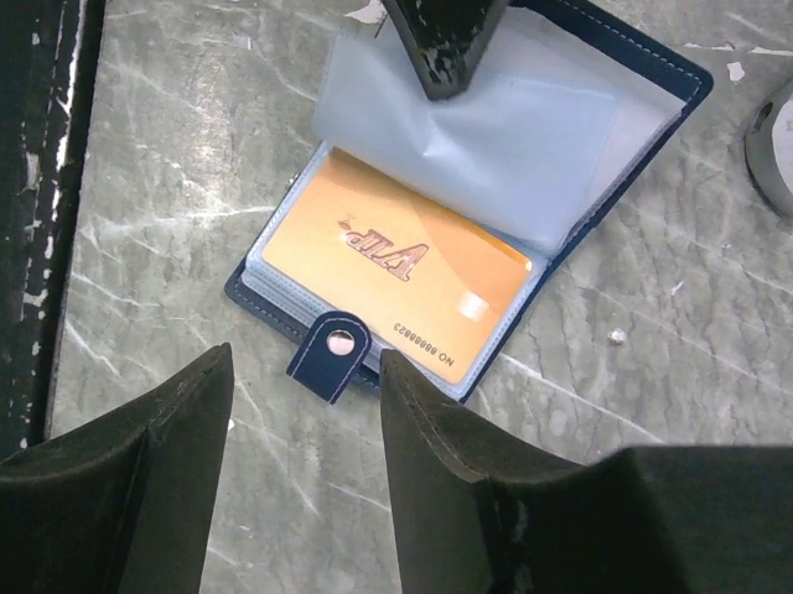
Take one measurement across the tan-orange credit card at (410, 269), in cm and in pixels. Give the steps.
Physical size ≈ 8.5 cm
Edge pixels: (300, 197), (496, 325)
Apparent size = √((496 - 300)² + (325 - 197)²) = 234 px
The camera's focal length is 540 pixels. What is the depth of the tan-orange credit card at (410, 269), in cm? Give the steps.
Depth = focal length × physical size / apparent size = 540 × 8.5 / 234 = 19.6 cm
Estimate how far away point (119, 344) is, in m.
0.22
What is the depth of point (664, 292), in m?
0.21
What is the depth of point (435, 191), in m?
0.19
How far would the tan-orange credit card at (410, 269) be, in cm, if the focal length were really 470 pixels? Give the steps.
Depth = focal length × physical size / apparent size = 470 × 8.5 / 234 = 17.1 cm
